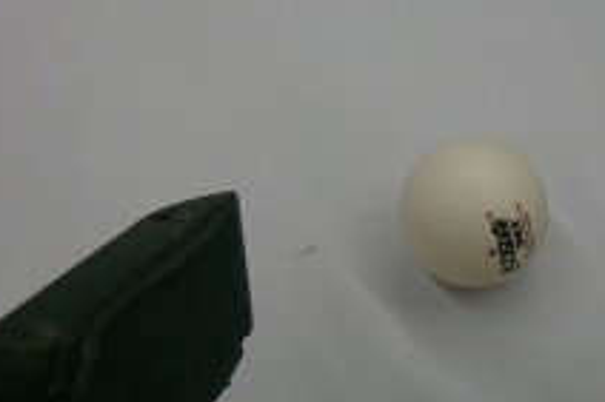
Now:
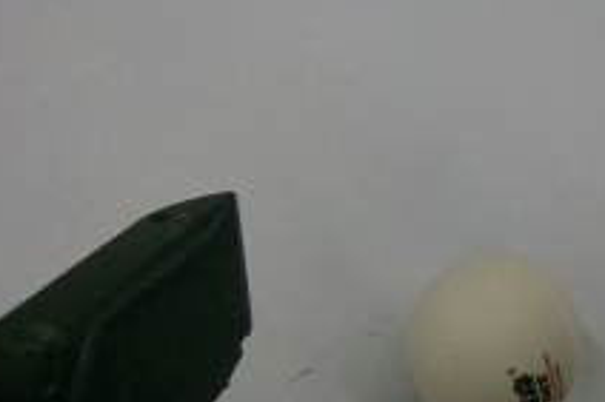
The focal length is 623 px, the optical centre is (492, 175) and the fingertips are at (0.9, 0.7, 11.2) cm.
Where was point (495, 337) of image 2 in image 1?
[474, 195]
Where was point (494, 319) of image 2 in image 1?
[474, 180]
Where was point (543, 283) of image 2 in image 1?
[517, 161]
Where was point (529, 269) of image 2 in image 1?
[502, 149]
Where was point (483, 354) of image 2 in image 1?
[464, 209]
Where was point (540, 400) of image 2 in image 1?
[514, 243]
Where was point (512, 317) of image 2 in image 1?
[489, 179]
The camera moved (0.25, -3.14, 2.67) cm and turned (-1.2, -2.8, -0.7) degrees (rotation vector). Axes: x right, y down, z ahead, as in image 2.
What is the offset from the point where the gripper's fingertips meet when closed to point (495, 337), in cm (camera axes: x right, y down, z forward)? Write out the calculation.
In image 1: (474, 195)
Lens distortion: small
Corrected for the turn = (474, 195) rotated by (1.2, 2.8, 0.7) degrees = (504, 182)
Parallax in y = 182 - 337 = -155 px
Pixels from centre = 182 - 175 = 7 px
Depth = (focal length * move down - pixels from centre * move ahead) / parallax = (623 * (-3.14) - 7 * 2.67) / (-155) = (-1956.22 - 18.69) / (-155) = -1974.91 / (-155) = 12.7 cm
Right of the camera = (x - centre x) * depth / focal length = (495 - 492) * 12.7 / 623 = 0.1 cm
Down from the camera = (y - centre y) * depth / focal length = (337 - 175) * 12.7 / 623 = 3.3 cm
From the fingertips = (right, down, depth) - fingertips = (0.1, 3.3, 12.7) - (0.9, 0.7, 11.2) = (-0.8, 2.6, 1.5) cm
Is that point where the fingertips would close? no
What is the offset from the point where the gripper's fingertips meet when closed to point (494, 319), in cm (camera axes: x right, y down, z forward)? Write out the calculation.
In image 1: (474, 180)
Lens distortion: small
Corrected for the turn = (474, 180) rotated by (1.2, 2.8, 0.7) degrees = (504, 167)
Parallax in y = 167 - 319 = -152 px
Pixels from centre = 167 - 175 = -8 px
Depth = (focal length * move down - pixels from centre * move ahead) / parallax = (623 * (-3.14) - (-8) * 2.67) / (-152) = (-1956.22 - (-21.36)) / (-152) = -1934.86 / (-152) = 12.7 cm
Right of the camera = (x - centre x) * depth / focal length = (494 - 492) * 12.7 / 623 = 0.0 cm
Down from the camera = (y - centre y) * depth / focal length = (319 - 175) * 12.7 / 623 = 2.9 cm
From the fingertips = (right, down, depth) - fingertips = (0.0, 2.9, 12.7) - (0.9, 0.7, 11.2) = (-0.9, 2.2, 1.5) cm
Is that point where the fingertips would close? no
